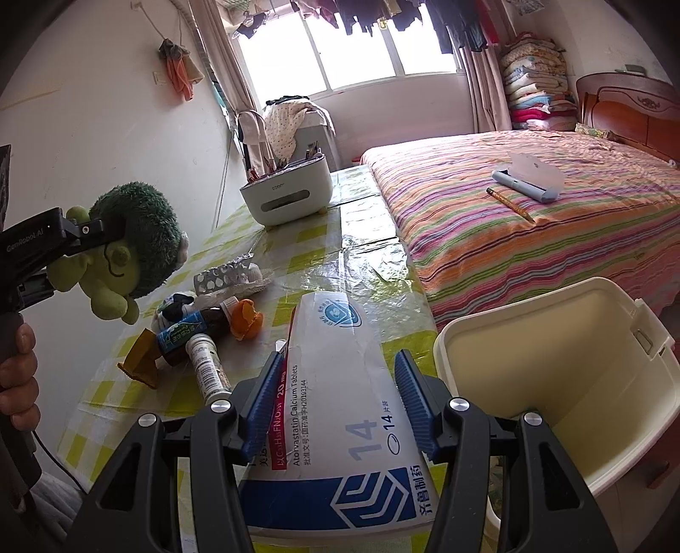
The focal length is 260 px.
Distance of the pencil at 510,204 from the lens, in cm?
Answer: 34.1 cm
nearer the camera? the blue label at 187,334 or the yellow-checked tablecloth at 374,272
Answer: The blue label
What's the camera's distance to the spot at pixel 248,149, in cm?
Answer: 156.9 cm
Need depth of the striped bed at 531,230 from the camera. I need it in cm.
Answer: 28.6 cm
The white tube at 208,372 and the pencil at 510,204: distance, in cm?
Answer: 46.5 cm
